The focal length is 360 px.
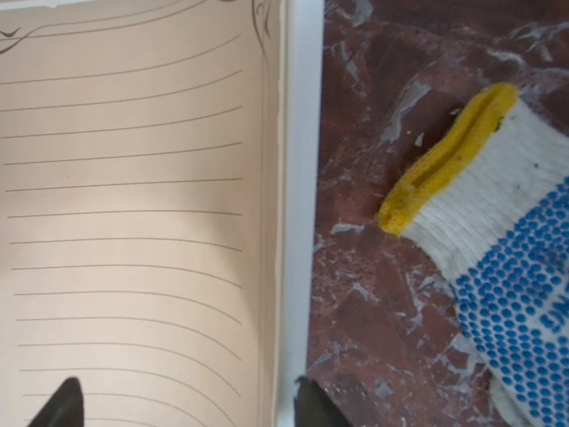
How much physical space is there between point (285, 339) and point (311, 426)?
2.1cm

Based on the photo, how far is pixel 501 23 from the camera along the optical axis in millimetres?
185

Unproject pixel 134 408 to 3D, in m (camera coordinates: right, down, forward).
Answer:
(-0.072, 0.088, 0.167)

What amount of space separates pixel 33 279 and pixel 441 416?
0.666 ft

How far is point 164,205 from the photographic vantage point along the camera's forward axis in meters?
0.16

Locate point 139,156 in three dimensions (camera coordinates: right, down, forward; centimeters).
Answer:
(-6.6, -2.4, 15.3)

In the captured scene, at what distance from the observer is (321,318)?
187 mm

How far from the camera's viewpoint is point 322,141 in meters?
0.18

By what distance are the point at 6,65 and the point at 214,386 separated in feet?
0.55

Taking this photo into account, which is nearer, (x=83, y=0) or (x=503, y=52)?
(x=83, y=0)

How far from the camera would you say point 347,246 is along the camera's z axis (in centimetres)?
18.5

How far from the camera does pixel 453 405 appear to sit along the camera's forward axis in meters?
0.20

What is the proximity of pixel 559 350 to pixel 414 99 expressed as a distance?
111 millimetres

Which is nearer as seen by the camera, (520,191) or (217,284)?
(217,284)

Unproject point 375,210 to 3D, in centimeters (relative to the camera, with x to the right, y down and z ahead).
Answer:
(3.9, -0.2, 18.5)

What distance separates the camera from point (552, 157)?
0.18m

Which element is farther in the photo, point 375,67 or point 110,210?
point 375,67

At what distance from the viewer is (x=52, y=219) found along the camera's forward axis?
150mm

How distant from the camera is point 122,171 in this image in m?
0.15

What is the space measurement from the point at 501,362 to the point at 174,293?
5.74 inches

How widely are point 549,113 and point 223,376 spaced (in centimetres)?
18.0
